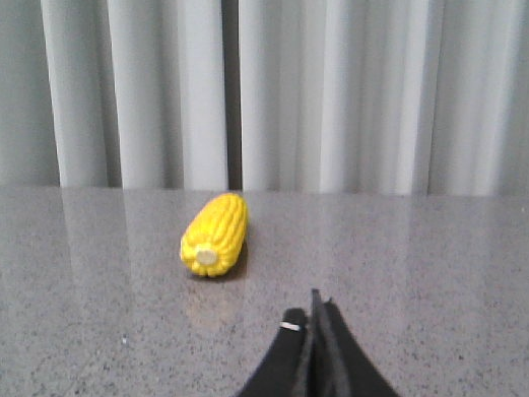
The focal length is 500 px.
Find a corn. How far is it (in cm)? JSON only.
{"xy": [214, 235], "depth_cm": 42.8}
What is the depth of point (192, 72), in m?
0.69
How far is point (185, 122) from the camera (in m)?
0.71
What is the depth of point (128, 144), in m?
0.71
